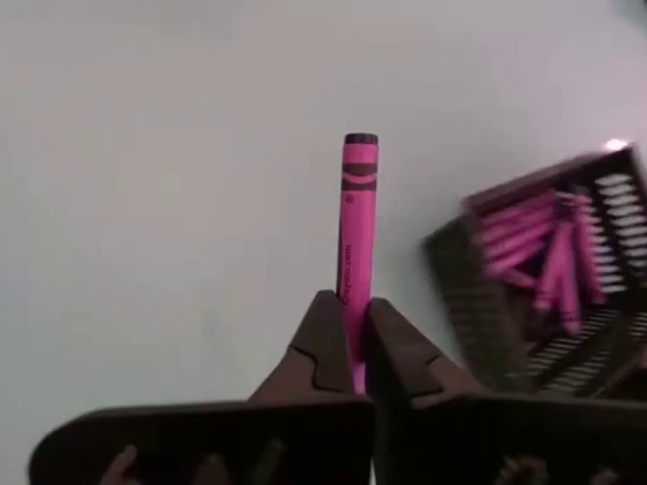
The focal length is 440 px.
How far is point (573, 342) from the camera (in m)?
0.251
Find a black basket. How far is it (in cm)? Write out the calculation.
Position in the image: (570, 365)
Edge pixels: (522, 178), (605, 390)
Apparent size = √((605 - 522)² + (390 - 178)²) = 228 px
Real size ≈ 11.5 cm
Distance from the camera = focal length · real size / apparent size = 440 · 11.5 / 228 = 22.2 cm
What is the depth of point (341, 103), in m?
0.234
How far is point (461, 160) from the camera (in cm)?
26.7
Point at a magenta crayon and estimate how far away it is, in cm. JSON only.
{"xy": [543, 200], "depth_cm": 26.6}
